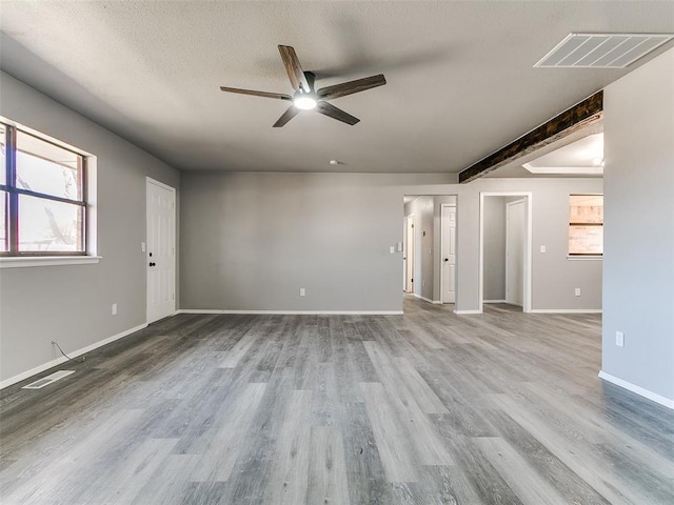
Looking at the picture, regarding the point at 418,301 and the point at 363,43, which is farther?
the point at 418,301

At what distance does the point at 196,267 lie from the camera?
5.38 meters

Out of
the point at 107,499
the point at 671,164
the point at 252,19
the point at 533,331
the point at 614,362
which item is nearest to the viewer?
the point at 107,499

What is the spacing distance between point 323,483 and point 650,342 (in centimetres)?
250

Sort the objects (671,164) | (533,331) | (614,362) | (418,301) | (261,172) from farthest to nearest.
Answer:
1. (418,301)
2. (261,172)
3. (533,331)
4. (614,362)
5. (671,164)

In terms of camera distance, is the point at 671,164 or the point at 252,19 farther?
the point at 671,164

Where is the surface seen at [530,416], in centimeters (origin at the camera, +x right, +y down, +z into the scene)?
(125, 106, 200)

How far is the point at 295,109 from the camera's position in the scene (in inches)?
97.4

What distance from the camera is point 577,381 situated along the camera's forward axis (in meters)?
2.55

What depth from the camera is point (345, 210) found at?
5.40 meters

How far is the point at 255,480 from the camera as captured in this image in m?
1.43

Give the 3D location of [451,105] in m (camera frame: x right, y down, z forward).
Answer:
(1.05, -1.35, 2.86)

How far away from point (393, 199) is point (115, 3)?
14.3 feet

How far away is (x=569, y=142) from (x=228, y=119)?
3.83 meters

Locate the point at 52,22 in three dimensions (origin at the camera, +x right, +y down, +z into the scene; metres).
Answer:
(-1.68, -1.36, 1.83)

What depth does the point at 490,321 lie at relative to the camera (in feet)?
15.8

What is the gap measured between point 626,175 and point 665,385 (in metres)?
1.56

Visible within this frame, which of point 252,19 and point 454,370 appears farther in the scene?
point 454,370

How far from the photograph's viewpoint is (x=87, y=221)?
3.35 m

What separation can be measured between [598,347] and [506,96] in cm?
290

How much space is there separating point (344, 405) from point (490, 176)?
193 inches

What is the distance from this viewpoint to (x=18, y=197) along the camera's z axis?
255 cm

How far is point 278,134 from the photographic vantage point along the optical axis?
11.7 ft
